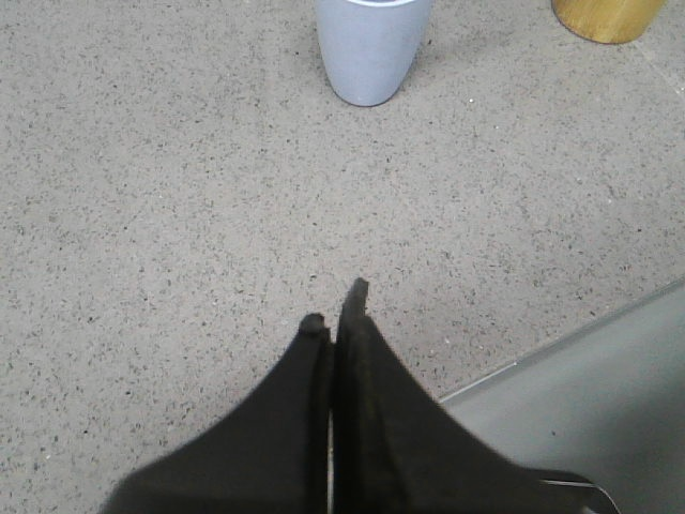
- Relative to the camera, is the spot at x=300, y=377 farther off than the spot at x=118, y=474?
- No
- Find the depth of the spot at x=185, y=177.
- About 36.7 cm
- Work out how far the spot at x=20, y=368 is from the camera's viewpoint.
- About 30.8 cm
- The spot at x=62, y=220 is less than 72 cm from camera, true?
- Yes
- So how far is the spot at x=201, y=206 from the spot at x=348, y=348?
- About 27.4 cm
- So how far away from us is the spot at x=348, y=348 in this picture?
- About 10.5 cm
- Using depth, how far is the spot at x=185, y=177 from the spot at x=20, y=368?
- About 15.3 cm
